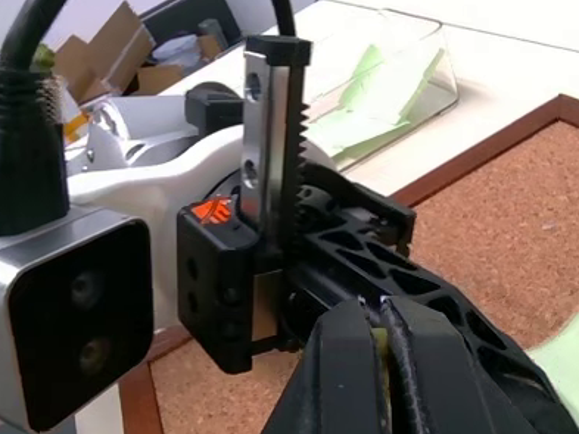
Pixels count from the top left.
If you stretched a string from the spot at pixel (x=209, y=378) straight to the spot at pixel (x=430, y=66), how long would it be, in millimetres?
Around 243 mm
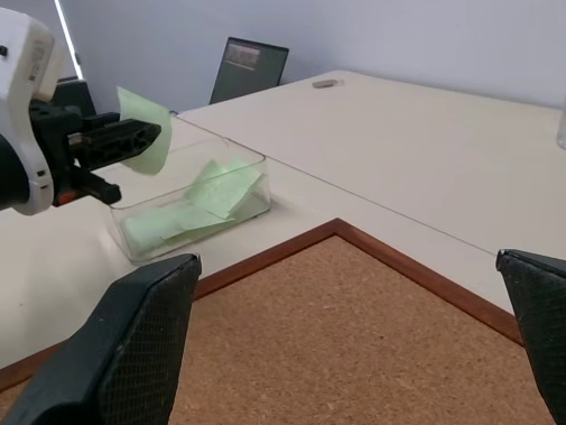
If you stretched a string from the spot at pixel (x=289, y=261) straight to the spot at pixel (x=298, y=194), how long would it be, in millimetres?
Around 133 mm
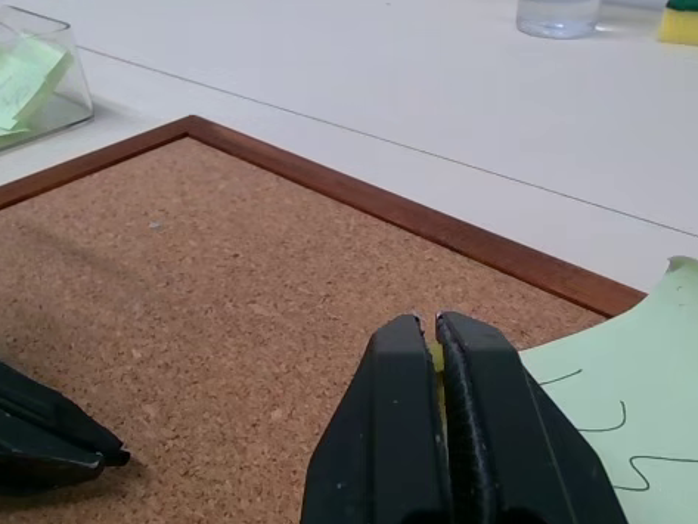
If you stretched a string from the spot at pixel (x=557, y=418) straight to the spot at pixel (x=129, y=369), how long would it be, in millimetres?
Around 139 mm
